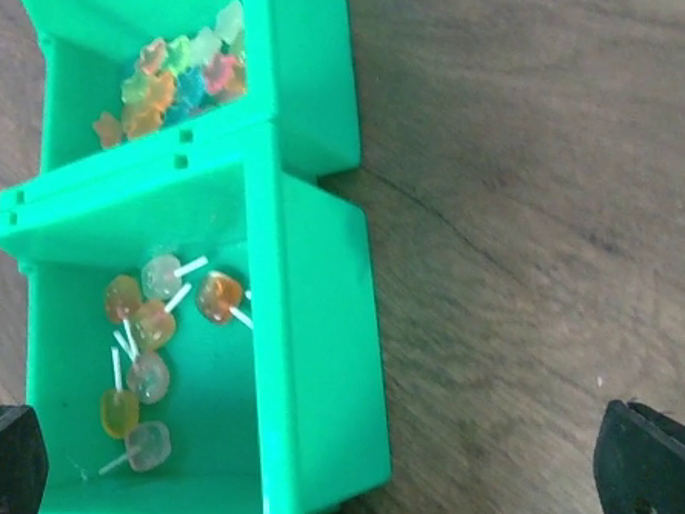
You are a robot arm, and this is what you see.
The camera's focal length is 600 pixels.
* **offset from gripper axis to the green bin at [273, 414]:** left: 0.5 inches / down: 1.6 inches
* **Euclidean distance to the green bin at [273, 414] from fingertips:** 2.5 inches
